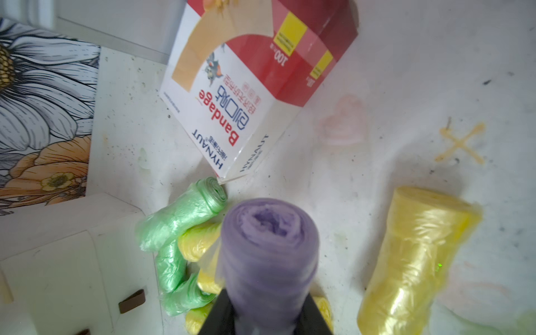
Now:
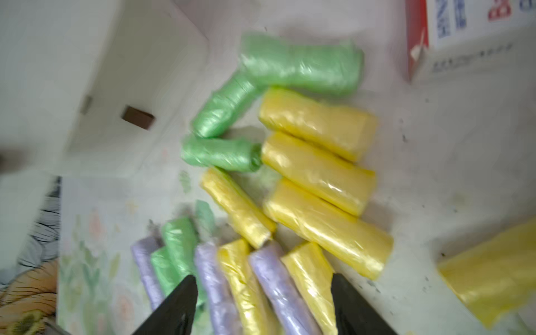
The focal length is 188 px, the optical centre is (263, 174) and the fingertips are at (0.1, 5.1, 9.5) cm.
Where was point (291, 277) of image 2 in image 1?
out of view
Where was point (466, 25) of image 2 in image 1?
[226, 155]
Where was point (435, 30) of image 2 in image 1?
[215, 165]
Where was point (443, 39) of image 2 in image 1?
[222, 169]
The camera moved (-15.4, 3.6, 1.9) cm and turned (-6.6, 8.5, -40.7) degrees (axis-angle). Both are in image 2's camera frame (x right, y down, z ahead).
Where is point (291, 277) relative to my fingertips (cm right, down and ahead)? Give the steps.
Match in image 1: out of view, so can't triangulate
Depth by eye ≈ 18.0 cm
Right of the camera ≈ 2.7 cm
Down from the camera ≈ 9.2 cm
From the fingertips = (right, down, depth) - fingertips = (2.7, 9.2, 18.0) - (0.1, 5.1, 9.5) = (2.6, 4.1, 8.5) cm
Between the fingers? no
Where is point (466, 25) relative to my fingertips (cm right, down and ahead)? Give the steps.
Match in image 1: (226, 155)
Lens distortion: small
With the camera's turn undone = (226, 155) rotated by (6.6, -8.5, 40.7) degrees = (228, 103)
Disparity in x = 228 - 466 = -238 px
Pixels from centre = 228 - 263 = -35 px
Depth = (focal length * move right - pixels from centre * move ahead) / disparity = (188 * (-15.4) - (-35) * 1.9) / (-238) = (-2895.2 - (-66.5)) / (-238) = -2828.7 / (-238) = 11.9 cm
Right of the camera ≈ 12.9 cm
Down from the camera ≈ -8.8 cm
From the fingertips = (right, down, depth) - fingertips = (12.9, -8.8, 11.9) - (0.1, 5.1, 9.5) = (12.8, -13.9, 2.4) cm
Between the fingers? no
